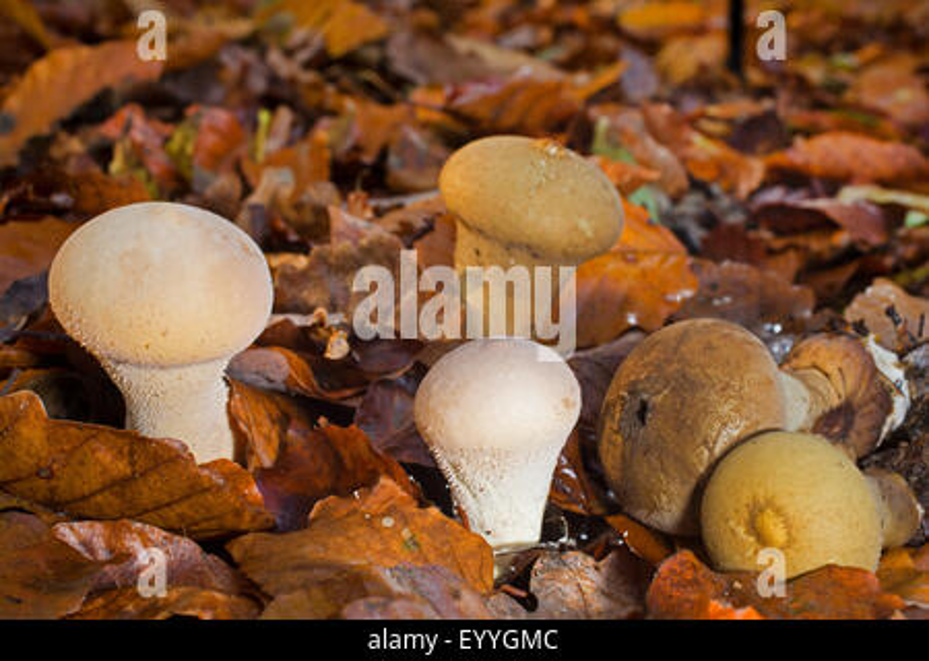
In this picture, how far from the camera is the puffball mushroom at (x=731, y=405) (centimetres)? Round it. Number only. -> 37
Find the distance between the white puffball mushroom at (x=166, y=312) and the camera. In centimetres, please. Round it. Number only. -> 34
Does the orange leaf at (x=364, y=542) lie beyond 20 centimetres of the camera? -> yes
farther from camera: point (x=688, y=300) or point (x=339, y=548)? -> point (x=688, y=300)
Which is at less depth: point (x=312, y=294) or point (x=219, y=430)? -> point (x=219, y=430)
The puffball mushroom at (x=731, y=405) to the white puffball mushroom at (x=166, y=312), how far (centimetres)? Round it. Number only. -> 15
